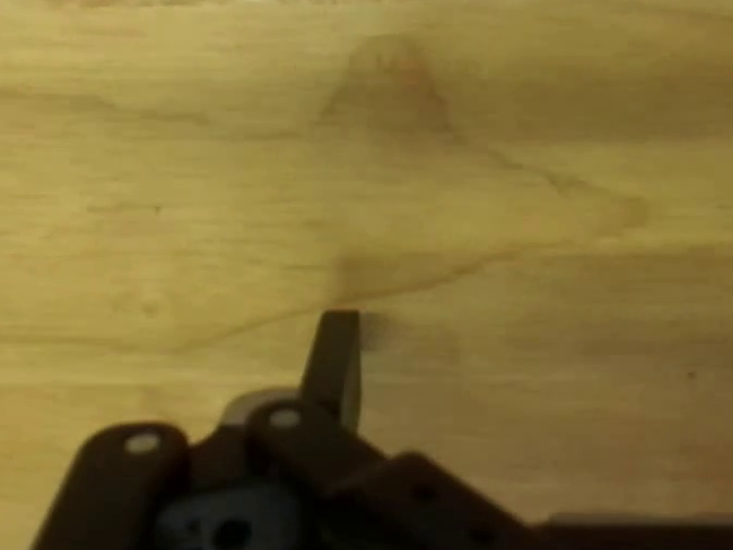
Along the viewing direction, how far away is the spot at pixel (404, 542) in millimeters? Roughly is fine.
approx. 85 millimeters

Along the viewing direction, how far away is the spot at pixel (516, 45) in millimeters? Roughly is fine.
approx. 146 millimeters

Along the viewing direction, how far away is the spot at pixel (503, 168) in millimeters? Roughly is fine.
approx. 153 millimeters

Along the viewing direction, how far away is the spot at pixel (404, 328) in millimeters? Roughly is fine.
approx. 164 millimeters

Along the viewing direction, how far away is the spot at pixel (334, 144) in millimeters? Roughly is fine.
approx. 155 millimeters

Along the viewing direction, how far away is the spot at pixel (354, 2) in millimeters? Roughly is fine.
approx. 147 millimeters

